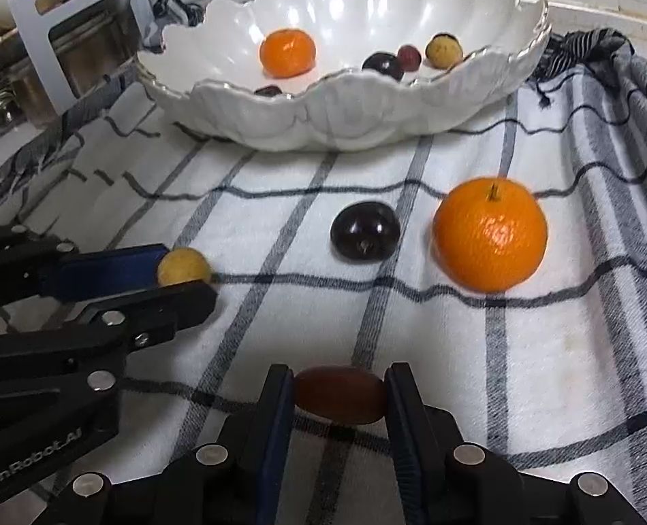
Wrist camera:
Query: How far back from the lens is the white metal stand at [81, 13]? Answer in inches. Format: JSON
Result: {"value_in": 13.3}
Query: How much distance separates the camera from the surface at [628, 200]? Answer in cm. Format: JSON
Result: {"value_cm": 16.4}
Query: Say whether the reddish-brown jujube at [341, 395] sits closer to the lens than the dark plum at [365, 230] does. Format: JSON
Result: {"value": true}
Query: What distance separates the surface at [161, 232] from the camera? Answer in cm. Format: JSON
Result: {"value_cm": 21.6}
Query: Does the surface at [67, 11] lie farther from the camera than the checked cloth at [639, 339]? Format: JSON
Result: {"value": true}
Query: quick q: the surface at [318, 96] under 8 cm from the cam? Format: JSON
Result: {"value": false}
